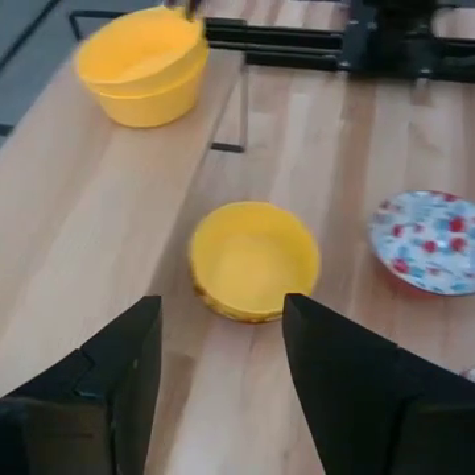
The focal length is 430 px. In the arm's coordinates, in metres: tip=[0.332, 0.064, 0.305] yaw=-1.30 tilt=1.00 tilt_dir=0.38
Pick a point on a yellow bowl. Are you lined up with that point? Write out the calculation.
Yellow bowl: pixel (253, 244)
Going straight down, the gripper lands: below the image
Error right in the image ≈ 0.013 m
Error up in the image ≈ 0.216 m
Image right, in the arm's axes = (cos(yaw), sin(yaw)) = (cos(-1.30), sin(-1.30)) = (0.267, -0.964)
Image up, in the arm's axes = (-sin(yaw), cos(yaw)) = (0.964, 0.267)
Move = error right · image right + error up · image up = 0.013 · (0.267, -0.964) + 0.216 · (0.964, 0.267) = (0.212, 0.045) m
Goal = tip + move = (0.332, 0.064) + (0.212, 0.045) = (0.544, 0.109) m
Distance to move = √(0.212² + 0.045²) = 0.217 m
Lined up (within 0.02 m)? 0.217 ≥ 0.02, so no
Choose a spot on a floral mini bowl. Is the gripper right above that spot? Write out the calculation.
Floral mini bowl: pixel (441, 246)
Going straight down, the gripper lands: below the image
Error right in the image ≈ 0.208 m
Error up in the image ≈ 0.213 m
Image right, in the arm's axes = (cos(yaw), sin(yaw)) = (cos(-1.30), sin(-1.30)) = (0.267, -0.964)
Image up, in the arm's axes = (-sin(yaw), cos(yaw)) = (0.964, 0.267)
Move = error right · image right + error up · image up = 0.208 · (0.267, -0.964) + 0.213 · (0.964, 0.267) = (0.261, -0.144) m
Goal = tip + move = (0.332, 0.064) + (0.261, -0.144) = (0.593, -0.080) m
Distance to move = √(0.261² + (-0.144)²) = 0.298 m
Lined up (within 0.02 m)? 0.298 ≥ 0.02, so no
